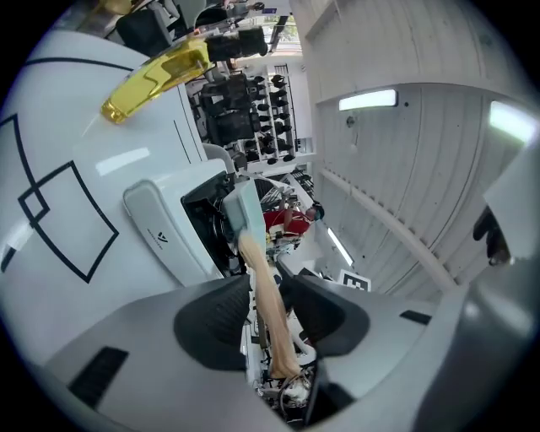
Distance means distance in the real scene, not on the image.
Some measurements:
the point at (209, 105) / the point at (213, 175) distance: 2.03 m.
closest between the point at (247, 161) and the point at (315, 180): The point at (247, 161).
deeper object, the point at (240, 164) vs the point at (209, 105): The point at (240, 164).
depth to the point at (196, 139): 0.33 m.
closer one (the point at (347, 209), the point at (213, 175)): The point at (213, 175).
